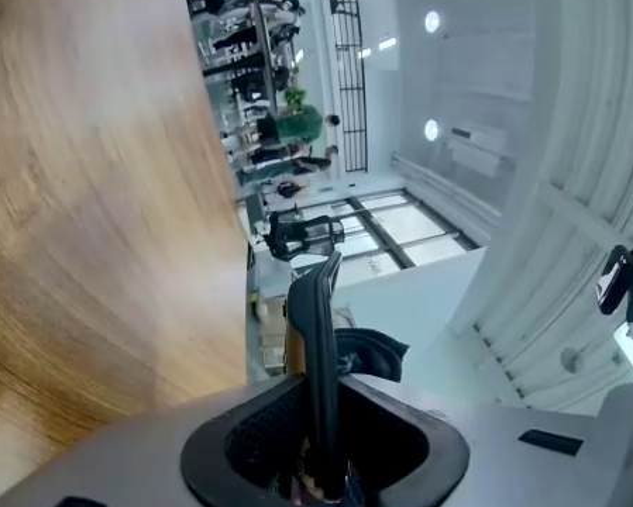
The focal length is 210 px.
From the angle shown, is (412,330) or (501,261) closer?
(501,261)

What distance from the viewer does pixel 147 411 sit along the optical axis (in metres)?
0.137

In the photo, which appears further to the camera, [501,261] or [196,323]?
[501,261]

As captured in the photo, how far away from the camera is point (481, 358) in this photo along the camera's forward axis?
80.40 inches

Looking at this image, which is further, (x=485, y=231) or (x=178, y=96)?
(x=485, y=231)

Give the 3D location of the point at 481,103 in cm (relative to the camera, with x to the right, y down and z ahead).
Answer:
(352.1, -331.6, 345.1)

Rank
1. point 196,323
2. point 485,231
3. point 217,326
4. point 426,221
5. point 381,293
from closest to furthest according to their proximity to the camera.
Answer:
1. point 196,323
2. point 217,326
3. point 381,293
4. point 485,231
5. point 426,221

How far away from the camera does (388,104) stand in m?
5.674

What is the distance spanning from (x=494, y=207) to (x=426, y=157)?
264.0cm

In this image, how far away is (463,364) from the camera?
211.1 centimetres

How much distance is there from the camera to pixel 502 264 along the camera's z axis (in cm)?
164.3

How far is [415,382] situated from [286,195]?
4767 millimetres

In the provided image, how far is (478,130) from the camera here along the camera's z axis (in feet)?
12.521

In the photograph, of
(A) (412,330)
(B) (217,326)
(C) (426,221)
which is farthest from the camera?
(C) (426,221)

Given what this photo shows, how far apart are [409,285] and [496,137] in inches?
148.85

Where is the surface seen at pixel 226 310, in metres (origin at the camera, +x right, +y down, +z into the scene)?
(-0.195, 0.121, 0.430)

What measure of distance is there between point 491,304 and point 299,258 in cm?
333.9

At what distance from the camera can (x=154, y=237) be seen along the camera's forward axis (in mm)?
241

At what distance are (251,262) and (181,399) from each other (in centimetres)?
249.8

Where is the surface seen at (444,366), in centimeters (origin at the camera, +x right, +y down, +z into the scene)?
(155.0, 134.3, 213.6)

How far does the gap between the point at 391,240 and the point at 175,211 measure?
4523 mm

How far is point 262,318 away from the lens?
7.738 ft

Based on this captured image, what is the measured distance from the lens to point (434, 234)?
461.9 cm
